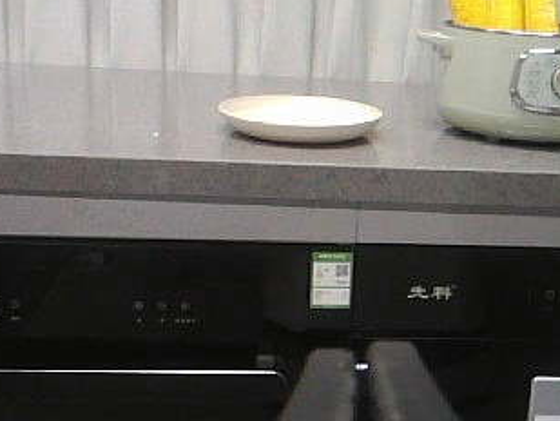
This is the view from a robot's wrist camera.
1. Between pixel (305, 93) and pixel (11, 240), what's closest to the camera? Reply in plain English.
Depth-wise, of pixel (305, 93) and pixel (11, 240), the nearer is pixel (11, 240).
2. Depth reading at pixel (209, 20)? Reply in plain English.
The distance between the camera and pixel (209, 20) comes out to 150.3 centimeters.
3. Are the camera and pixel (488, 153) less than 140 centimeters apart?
Yes.
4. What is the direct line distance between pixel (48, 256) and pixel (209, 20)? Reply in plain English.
In the real scene, pixel (48, 256) and pixel (209, 20) are separated by 66.8 centimeters, point to point.
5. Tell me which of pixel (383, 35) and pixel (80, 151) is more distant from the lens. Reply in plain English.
Of pixel (383, 35) and pixel (80, 151), the more remote from the camera is pixel (383, 35).
